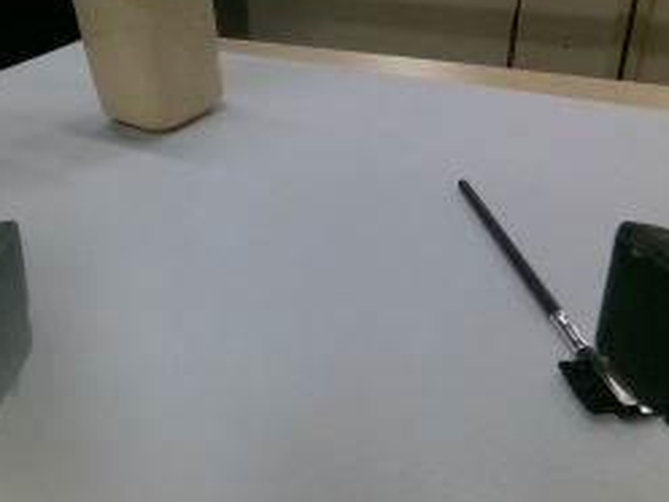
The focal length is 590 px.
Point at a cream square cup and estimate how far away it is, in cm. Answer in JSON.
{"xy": [147, 12], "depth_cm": 39.8}
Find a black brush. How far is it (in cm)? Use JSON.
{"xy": [605, 398], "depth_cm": 20.0}
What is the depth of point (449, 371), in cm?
22.1
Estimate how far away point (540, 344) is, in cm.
22.7
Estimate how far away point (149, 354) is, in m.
0.248
